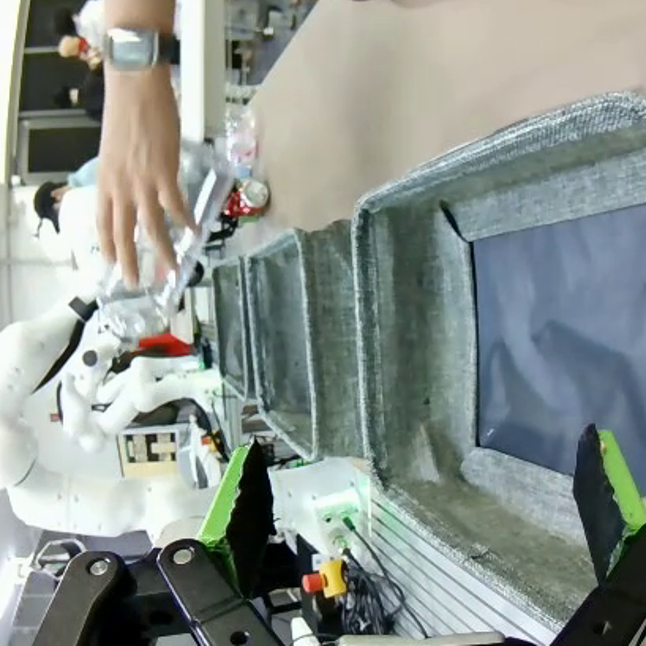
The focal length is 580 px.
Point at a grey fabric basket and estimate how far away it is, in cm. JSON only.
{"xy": [324, 400], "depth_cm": 49.7}
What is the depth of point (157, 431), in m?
3.119
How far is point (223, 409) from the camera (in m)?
2.394
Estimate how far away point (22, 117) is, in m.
5.351
